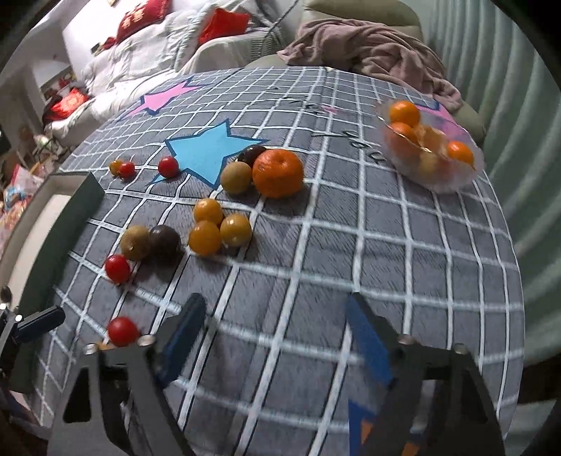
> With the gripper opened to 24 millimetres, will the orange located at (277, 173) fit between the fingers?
No
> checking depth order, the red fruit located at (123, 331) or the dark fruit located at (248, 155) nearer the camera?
The red fruit
